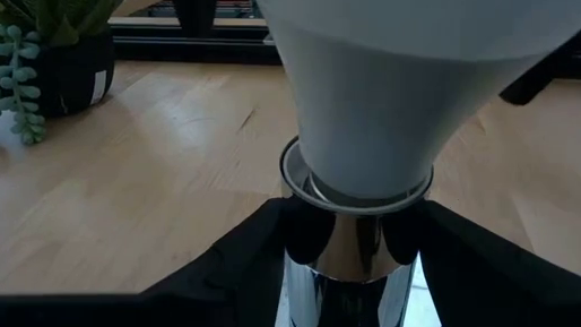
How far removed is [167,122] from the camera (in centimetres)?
28.3

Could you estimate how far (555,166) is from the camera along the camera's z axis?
211mm

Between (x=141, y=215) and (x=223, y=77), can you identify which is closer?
(x=141, y=215)

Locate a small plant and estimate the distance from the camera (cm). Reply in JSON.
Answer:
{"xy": [20, 48], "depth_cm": 24.9}

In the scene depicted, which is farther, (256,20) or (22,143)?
(256,20)

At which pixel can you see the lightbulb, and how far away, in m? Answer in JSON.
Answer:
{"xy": [365, 93], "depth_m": 0.059}

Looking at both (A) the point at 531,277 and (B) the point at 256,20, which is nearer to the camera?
(A) the point at 531,277

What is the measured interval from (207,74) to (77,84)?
113mm

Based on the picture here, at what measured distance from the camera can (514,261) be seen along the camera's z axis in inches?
2.58

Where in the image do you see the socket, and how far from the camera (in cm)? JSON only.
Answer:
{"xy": [346, 274], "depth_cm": 8.9}

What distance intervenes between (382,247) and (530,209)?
0.143 metres

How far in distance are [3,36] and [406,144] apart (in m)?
0.289

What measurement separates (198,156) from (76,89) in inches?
4.79

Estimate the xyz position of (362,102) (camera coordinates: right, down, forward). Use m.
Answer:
(0.012, -0.010, 0.061)

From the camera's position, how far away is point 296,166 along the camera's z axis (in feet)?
0.292

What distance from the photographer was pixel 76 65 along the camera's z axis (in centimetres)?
27.5

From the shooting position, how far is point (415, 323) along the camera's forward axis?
143 millimetres

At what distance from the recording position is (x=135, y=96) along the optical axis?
32.5 cm

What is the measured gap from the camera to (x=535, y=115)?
262 mm

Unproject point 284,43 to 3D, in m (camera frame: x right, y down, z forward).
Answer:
(-0.001, -0.020, 0.062)
